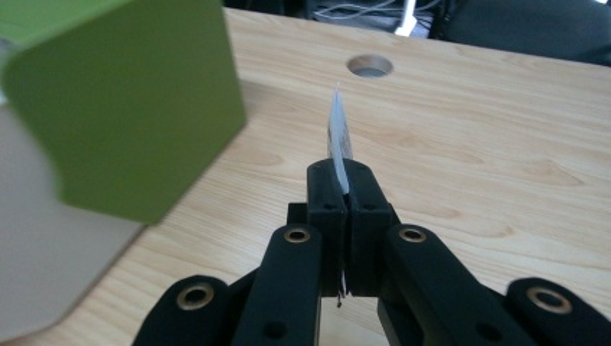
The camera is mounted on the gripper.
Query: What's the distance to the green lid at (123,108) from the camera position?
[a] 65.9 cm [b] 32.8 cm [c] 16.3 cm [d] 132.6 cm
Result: c
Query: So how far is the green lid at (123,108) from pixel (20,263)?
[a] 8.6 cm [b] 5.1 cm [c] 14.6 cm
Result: a
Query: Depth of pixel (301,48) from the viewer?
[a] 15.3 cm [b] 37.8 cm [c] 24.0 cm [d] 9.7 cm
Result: b
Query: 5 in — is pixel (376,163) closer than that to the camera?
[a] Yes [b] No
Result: b
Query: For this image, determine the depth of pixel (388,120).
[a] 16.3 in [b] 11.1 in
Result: b
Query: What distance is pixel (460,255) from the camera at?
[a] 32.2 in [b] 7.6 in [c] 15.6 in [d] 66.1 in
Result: b
